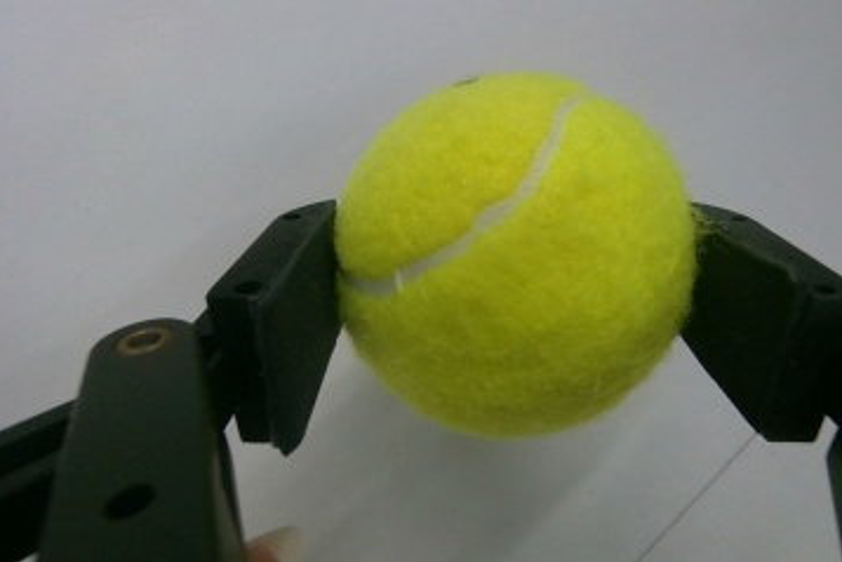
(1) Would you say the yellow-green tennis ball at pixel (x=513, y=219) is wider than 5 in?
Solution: No.
